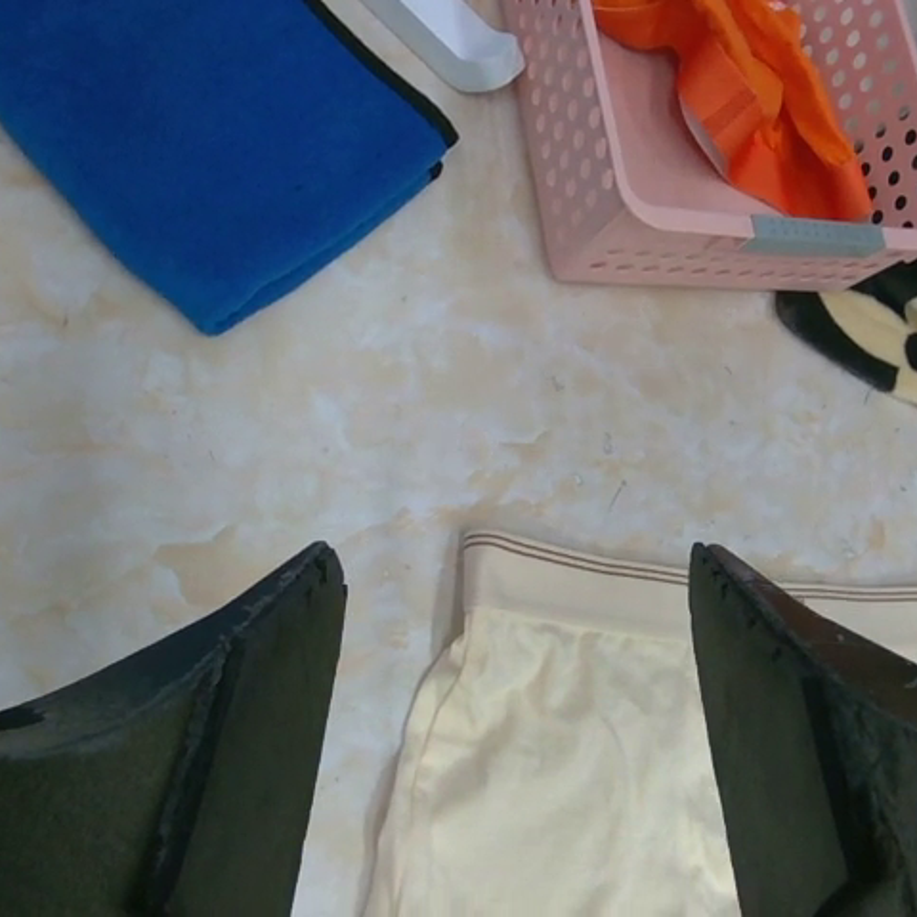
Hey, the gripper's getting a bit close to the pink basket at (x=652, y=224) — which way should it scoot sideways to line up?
right
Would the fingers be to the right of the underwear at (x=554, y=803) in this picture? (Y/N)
N
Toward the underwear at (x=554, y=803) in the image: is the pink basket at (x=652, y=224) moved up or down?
down
